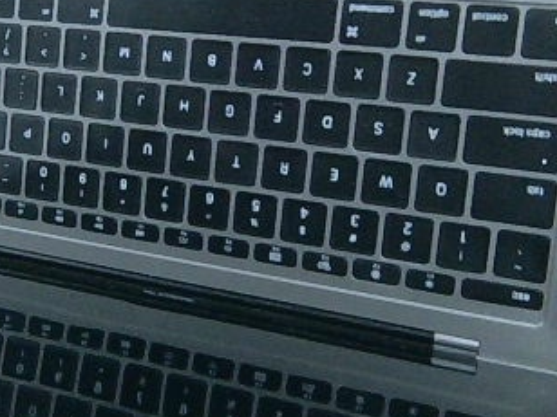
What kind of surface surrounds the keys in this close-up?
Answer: The keys are set into the smooth silver-grey body of a laptop.
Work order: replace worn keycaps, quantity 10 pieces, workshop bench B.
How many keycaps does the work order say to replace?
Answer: 10 pieces
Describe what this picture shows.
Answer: It is an upside-down close-up of a laptop with black keys, a silver body and a dark glossy screen that reflects some of the keys.
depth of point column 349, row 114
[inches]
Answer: 11.8 in
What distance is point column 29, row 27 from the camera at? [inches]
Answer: 13.3 in
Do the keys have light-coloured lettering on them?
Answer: Yes, they do.
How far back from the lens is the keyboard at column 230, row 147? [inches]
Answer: 12.4 in
